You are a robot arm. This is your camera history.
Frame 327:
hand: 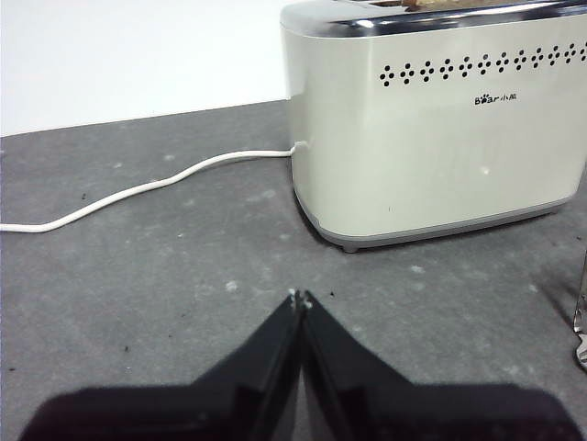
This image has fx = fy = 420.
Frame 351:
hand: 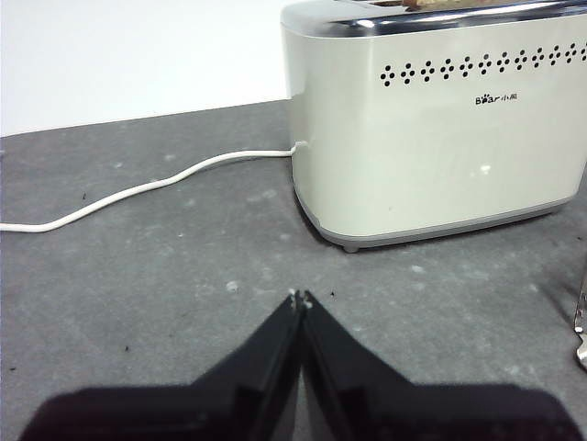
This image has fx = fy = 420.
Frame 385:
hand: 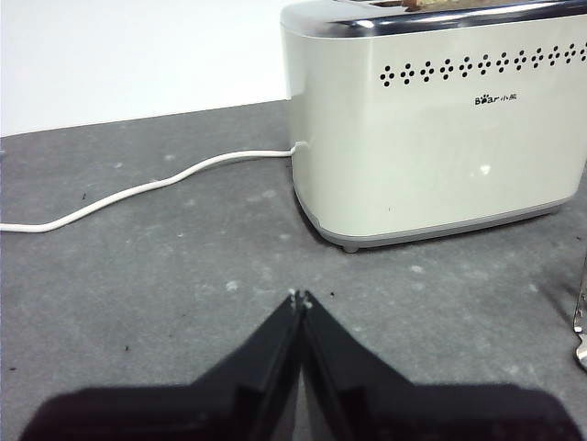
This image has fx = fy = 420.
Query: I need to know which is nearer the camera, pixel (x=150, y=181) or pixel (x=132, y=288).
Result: Pixel (x=132, y=288).
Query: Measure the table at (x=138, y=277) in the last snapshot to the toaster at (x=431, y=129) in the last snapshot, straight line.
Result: 25.2 centimeters.
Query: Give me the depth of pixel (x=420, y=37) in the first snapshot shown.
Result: 25.4 centimeters.
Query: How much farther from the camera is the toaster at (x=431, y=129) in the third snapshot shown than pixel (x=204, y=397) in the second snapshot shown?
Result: 23.1 centimeters.
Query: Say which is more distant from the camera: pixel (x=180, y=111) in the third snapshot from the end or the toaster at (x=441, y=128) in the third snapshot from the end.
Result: Pixel (x=180, y=111) in the third snapshot from the end.
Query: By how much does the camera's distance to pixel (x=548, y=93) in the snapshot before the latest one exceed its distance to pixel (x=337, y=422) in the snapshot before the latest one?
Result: 21.6 centimeters.
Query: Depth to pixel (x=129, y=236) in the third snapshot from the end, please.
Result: 39.2 centimeters.
